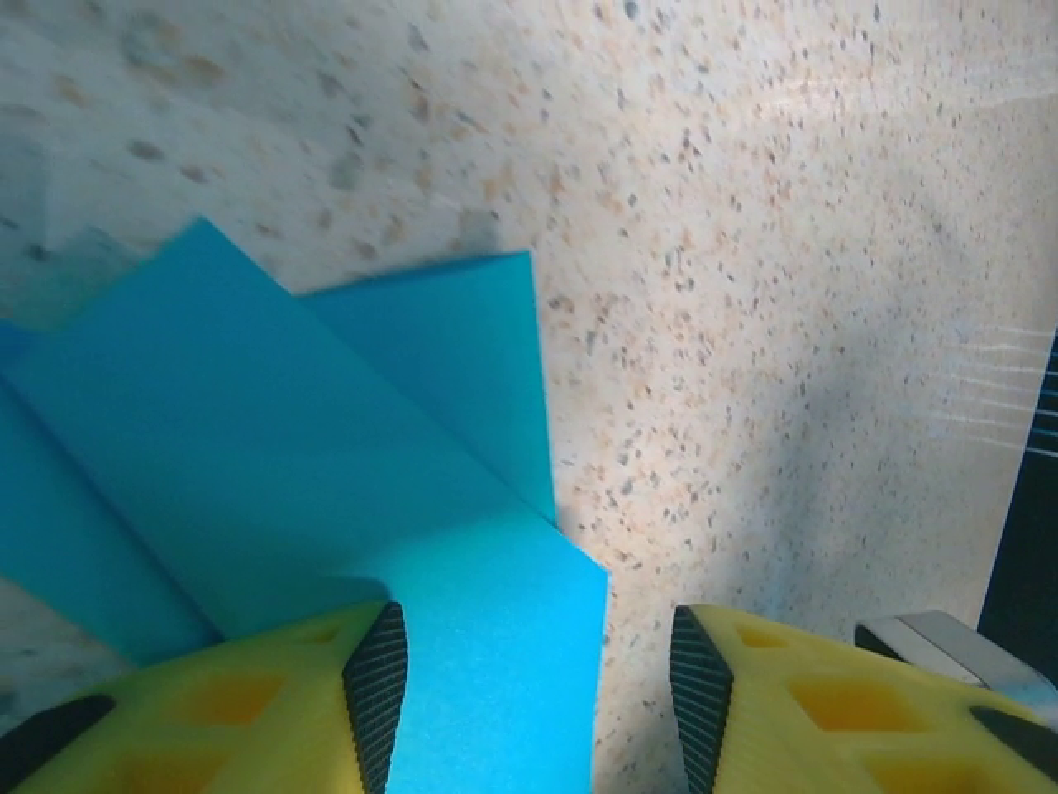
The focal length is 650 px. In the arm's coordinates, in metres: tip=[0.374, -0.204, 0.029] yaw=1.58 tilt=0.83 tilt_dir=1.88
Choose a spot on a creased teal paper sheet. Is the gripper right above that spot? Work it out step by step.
Creased teal paper sheet: at (281, 478)
Spot straight below the gripper: (463, 589)
Gap right in the image ≈ -0.028 m
Gap up in the image ≈ 0.027 m
Image right, in the arm's axes = (cos(yaw), sin(yaw)) = (cos(1.58), sin(1.58)) = (-0.009, 1.000)
Image up, in the arm's axes = (-sin(yaw), cos(yaw)) = (-1.000, -0.009)
Move = gap right * image right + gap up * image up = -0.028 * (-0.009, 1.000) + 0.027 * (-1.000, -0.009) = (-0.027, -0.028) m
New position = tip + move = (0.374, -0.204) + (-0.027, -0.028) = (0.347, -0.232) m
Distance to move = sqrt((-0.027)^2 + (-0.028)^2) = 0.039 m
Lined up (within 0.02 m)? 0.039 >= 0.02, so no
